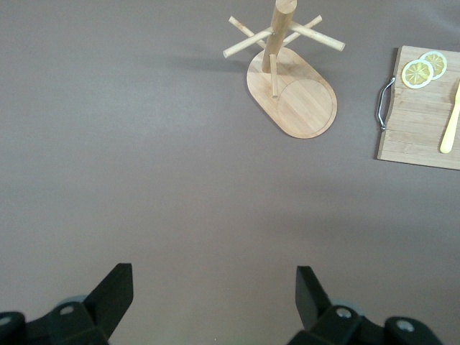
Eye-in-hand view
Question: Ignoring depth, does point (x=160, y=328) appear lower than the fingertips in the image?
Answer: Yes.

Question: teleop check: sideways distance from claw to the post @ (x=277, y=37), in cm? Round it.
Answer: From here, 7 centimetres to the right.

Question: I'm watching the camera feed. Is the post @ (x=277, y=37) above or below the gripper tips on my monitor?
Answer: In the photo, the post @ (x=277, y=37) is above the gripper tips.

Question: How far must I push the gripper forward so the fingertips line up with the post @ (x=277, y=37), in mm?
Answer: 255 millimetres along the approach axis.

